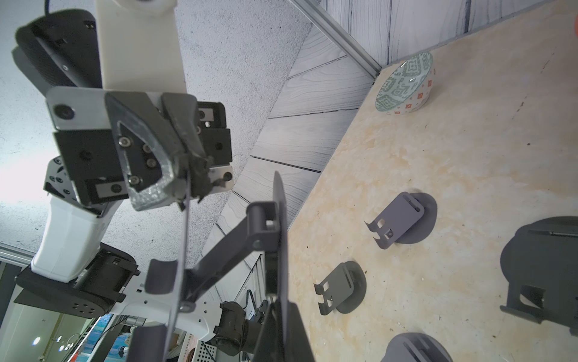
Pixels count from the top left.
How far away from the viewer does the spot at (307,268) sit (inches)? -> 18.2 inches.
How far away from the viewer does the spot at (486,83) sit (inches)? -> 11.4 inches.
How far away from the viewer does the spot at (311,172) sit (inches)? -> 27.7 inches.
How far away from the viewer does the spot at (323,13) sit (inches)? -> 22.1 inches.
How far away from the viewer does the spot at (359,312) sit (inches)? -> 12.3 inches.
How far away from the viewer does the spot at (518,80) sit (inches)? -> 10.2 inches.
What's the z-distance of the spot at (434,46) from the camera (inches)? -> 17.3 inches.
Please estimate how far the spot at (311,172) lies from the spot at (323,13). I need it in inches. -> 16.6 inches.
